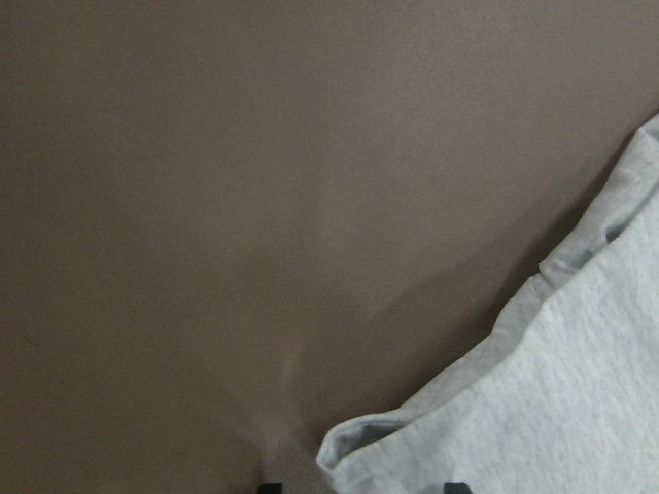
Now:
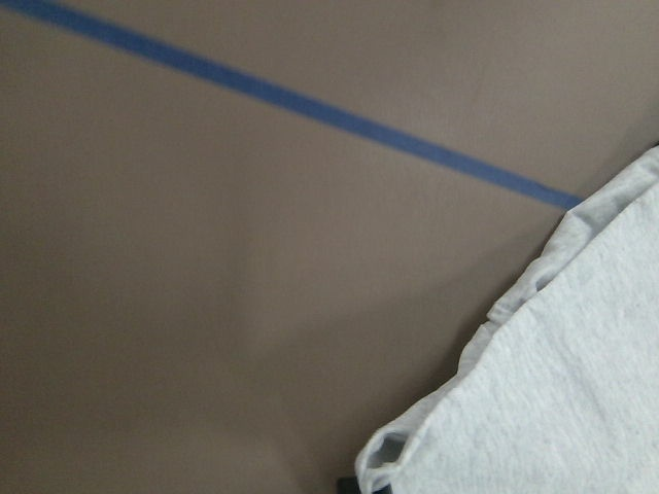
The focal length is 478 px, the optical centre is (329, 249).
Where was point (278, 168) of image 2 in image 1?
out of view
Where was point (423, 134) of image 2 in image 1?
out of view
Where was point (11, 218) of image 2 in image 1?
out of view
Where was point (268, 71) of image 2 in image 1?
out of view
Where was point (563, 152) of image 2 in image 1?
out of view
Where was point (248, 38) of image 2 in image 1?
out of view
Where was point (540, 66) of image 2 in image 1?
out of view
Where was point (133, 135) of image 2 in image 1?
out of view
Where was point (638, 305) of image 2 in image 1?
out of view
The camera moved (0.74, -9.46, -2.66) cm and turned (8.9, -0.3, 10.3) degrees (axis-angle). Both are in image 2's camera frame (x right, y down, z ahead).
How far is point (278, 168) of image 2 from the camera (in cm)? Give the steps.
Match in image 1: out of view, so can't triangulate
Depth by eye ~ 21.5 cm
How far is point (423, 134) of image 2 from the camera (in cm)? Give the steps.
Match in image 1: out of view, so can't triangulate
Depth by eye ~ 24.2 cm
